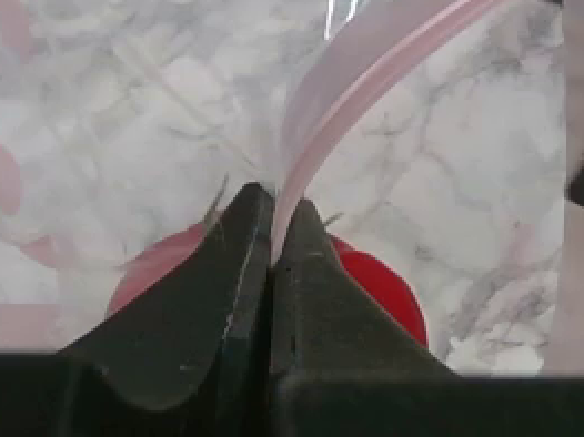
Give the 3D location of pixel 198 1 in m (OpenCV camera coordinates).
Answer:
(-0.048, -0.111, 0.437)

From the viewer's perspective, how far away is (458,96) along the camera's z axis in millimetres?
504

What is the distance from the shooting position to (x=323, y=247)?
117 mm

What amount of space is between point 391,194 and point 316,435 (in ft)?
1.463

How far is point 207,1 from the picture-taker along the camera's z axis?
17.29 inches

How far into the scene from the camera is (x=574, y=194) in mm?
149

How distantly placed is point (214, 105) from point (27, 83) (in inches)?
3.59

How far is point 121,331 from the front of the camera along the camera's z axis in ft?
0.289

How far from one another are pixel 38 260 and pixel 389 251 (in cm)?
18.3

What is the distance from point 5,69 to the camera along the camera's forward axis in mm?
393

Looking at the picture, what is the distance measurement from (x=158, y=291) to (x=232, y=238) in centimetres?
2.1

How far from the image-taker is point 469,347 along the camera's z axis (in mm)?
487

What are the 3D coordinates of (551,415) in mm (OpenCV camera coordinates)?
(10, 7, 34)

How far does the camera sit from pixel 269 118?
0.449 meters

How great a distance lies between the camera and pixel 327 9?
47.1 cm

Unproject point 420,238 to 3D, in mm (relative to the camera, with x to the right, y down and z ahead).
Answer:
(71, 10, 481)
